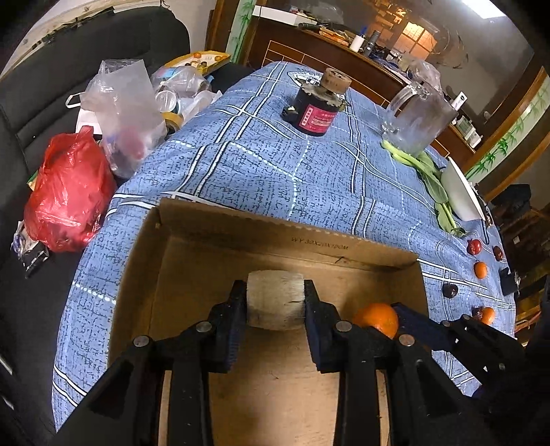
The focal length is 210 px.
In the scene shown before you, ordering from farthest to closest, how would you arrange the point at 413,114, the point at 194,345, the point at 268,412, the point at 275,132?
the point at 413,114 > the point at 275,132 > the point at 268,412 > the point at 194,345

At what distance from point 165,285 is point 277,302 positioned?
6.9 centimetres

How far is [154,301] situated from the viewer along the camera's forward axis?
107 mm

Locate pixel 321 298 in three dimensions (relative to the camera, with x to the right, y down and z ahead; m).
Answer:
(0.034, 0.048, 0.143)

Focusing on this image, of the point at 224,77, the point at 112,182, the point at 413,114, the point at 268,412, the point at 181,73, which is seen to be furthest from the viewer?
the point at 224,77

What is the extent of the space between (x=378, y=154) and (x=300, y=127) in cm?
13.1

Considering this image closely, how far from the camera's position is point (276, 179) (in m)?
0.18

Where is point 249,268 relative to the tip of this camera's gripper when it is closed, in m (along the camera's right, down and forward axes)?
(-0.016, -0.010, 0.006)

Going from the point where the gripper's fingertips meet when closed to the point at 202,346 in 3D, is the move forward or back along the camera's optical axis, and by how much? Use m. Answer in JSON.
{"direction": "back", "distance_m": 0.063}

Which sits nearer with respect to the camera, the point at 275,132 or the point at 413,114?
the point at 275,132

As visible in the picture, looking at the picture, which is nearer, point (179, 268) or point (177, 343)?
point (177, 343)

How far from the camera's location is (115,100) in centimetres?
27.8

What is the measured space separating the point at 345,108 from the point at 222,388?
432 mm

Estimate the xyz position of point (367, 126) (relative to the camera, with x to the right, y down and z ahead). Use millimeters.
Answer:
(171, -193, 326)

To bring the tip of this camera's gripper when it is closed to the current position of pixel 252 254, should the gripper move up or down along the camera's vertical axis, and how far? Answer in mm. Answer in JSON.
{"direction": "up", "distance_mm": 19}

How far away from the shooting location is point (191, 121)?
0.608ft

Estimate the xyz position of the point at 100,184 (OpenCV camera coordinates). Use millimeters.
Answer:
(-381, -103, 340)

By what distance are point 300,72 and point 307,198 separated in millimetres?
366

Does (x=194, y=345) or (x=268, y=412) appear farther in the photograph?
(x=268, y=412)

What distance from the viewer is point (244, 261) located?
137 millimetres

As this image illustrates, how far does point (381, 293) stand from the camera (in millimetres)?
166

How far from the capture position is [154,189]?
0.14m

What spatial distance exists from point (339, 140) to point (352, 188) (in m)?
0.08

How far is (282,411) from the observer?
0.316 feet

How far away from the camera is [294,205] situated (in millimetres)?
162

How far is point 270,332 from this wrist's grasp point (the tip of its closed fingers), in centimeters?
3.0

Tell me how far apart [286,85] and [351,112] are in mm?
133
